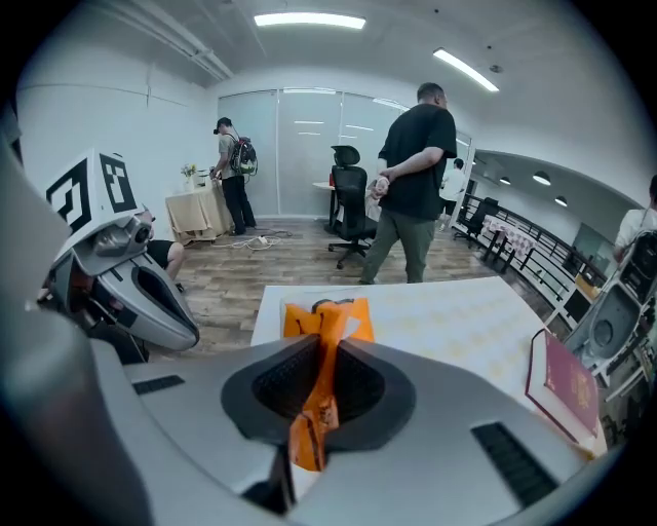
the pack at column 329, row 322 distance to camera	0.10 m.
the surface at column 226, row 236 depth	2.18 m.
the surface at column 226, row 236 ↔ the pack at column 329, row 322 distance	2.67 m.
depth of the surface at column 311, row 236	2.33 m.
closest to lens, the surface at column 338, row 161 or the surface at column 365, row 349	The surface at column 365, row 349.
camera-to-surface at column 268, row 235 distance	2.28 m.
